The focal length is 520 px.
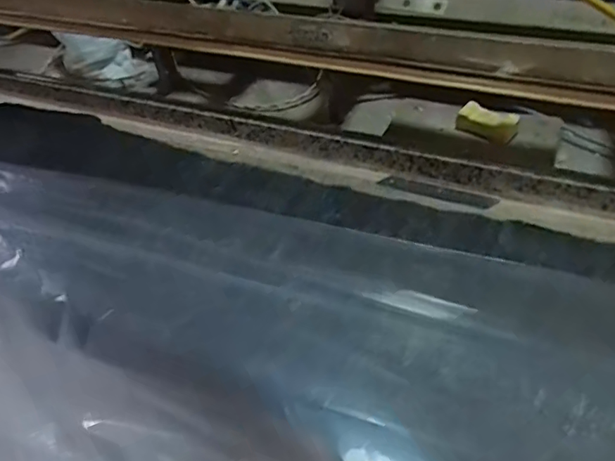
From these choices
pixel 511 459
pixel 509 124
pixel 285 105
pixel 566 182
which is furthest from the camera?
pixel 285 105

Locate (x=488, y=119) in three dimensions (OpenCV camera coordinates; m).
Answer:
(0.158, -0.098, 0.452)

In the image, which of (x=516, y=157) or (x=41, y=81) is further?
(x=41, y=81)

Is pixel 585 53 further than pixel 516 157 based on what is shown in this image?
No

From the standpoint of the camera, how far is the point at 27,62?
0.699 metres

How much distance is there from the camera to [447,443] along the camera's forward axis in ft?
0.965

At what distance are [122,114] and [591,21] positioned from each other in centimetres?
48.0

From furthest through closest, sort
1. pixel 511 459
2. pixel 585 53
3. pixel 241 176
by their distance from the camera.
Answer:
pixel 241 176 > pixel 585 53 > pixel 511 459

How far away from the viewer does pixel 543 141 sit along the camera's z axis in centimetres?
45.4

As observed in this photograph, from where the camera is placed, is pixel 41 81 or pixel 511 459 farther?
pixel 41 81

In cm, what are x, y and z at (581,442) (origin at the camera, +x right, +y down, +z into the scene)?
(15.2, 11.8, 28.7)

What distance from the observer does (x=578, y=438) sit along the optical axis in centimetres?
28.9

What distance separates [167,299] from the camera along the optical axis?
383 mm

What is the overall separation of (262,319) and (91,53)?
41.4 cm

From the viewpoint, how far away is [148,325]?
1.239 feet

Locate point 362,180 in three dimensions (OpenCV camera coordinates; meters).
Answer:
(0.050, -0.045, 0.470)

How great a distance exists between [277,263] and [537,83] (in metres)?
0.231

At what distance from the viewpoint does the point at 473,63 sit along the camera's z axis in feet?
1.233

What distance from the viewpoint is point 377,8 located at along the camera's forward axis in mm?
551

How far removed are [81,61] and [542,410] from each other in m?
0.598

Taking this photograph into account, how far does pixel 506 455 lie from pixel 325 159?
292 millimetres

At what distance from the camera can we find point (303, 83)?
58.4cm

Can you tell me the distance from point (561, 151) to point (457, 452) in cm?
29.2
